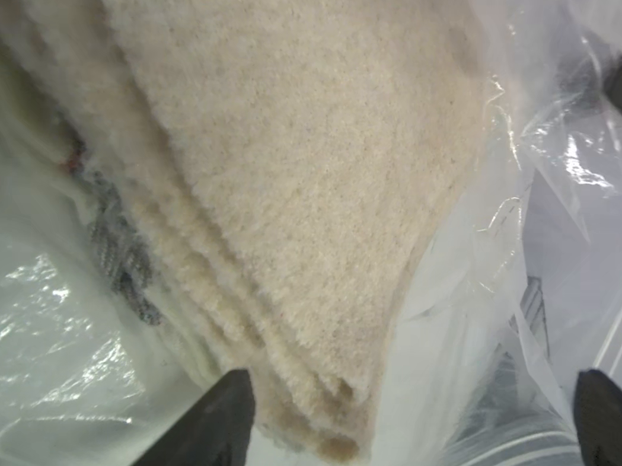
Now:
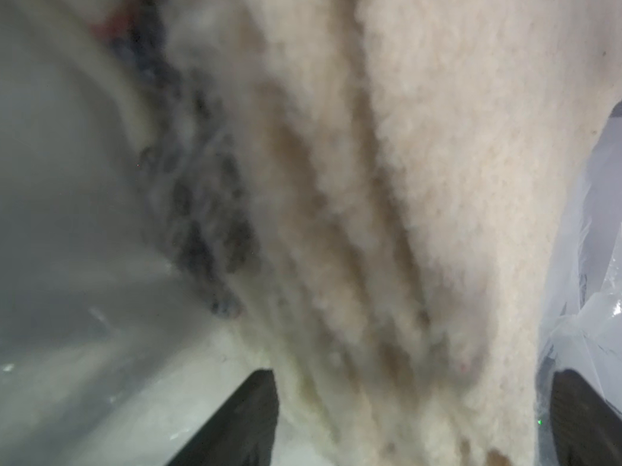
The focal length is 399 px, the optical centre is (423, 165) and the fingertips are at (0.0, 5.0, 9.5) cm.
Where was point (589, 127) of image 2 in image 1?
[447, 158]
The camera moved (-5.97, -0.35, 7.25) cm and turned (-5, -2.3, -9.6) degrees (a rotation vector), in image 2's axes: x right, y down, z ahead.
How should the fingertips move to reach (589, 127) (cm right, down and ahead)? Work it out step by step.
Match in image 1: (447, 158)
Lens distortion: small
Without the rotation = (447, 158) rotated by (5, 2.3, 9.6) degrees = (467, 129)
Shift in x = 467 - 589 = -122 px
Pixels from centre = 467 - 423 = 44 px
Depth = (focal length · move right - pixels from centre · move ahead) / shift = (399 · (-5.97) - 44 · 7.25) / (-122) = (-2382.03 - 319) / (-122) = -2701.03 / (-122) = 22.1 cm
Right of the camera = (x - centre x) · depth / focal length = (589 - 423) · 22.1 / 399 = 9.2 cm
Down from the camera = (y - centre y) · depth / focal length = (127 - 165) · 22.1 / 399 = -2.1 cm
From the fingertips = (right, down, depth) - fingertips = (9.2, -2.1, 22.1) - (0.0, 5.0, 9.5) = (9.2, -7.1, 12.6) cm
Between the fingers? no
